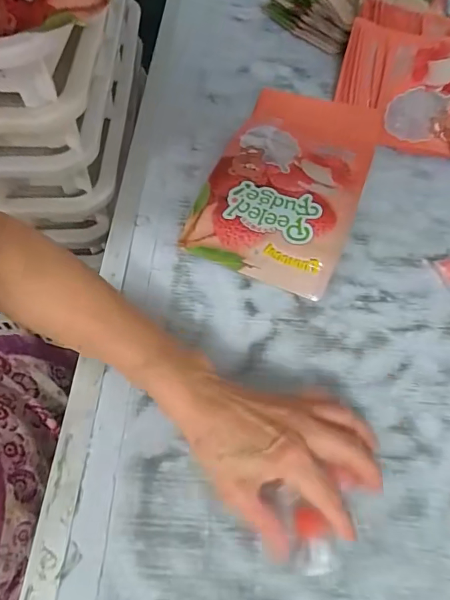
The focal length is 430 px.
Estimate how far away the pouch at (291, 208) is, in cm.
49.6
